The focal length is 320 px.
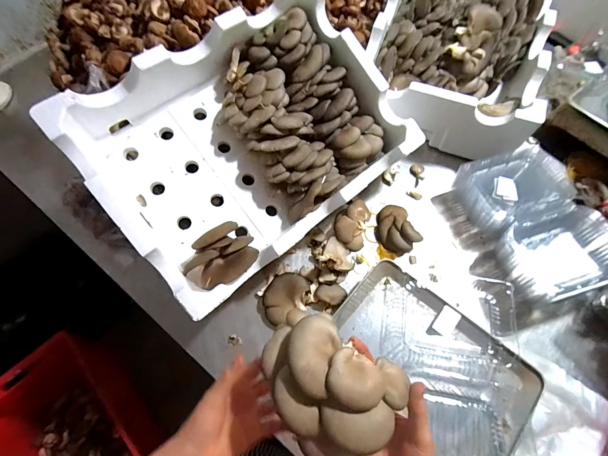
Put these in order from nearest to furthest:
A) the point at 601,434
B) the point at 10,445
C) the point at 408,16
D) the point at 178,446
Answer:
the point at 178,446, the point at 601,434, the point at 408,16, the point at 10,445

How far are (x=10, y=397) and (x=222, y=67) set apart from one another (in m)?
1.22

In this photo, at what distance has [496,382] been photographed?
0.51 metres

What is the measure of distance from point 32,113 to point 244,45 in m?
0.40

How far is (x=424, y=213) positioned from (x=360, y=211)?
156 mm

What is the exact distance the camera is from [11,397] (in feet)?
3.30

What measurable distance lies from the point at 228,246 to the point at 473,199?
0.53m

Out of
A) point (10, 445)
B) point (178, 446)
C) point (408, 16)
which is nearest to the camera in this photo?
point (178, 446)

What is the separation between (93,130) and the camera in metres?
0.57

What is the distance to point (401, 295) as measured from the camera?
57.2 cm

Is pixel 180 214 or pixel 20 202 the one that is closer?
pixel 180 214

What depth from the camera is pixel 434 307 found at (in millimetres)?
560

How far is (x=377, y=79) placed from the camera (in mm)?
652

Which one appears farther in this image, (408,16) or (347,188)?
(408,16)

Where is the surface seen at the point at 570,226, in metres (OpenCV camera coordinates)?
(0.536, -0.002, 0.635)

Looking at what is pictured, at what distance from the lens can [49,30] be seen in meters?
0.95

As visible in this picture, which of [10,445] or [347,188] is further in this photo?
[10,445]

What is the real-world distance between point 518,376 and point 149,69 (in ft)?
2.64

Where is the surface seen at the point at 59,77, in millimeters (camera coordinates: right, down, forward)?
(-689, -424, 888)

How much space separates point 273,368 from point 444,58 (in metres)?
0.81

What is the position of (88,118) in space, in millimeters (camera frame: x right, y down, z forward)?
(-370, -188, 541)

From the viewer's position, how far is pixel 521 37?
824 millimetres

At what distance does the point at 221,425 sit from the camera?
0.36 metres
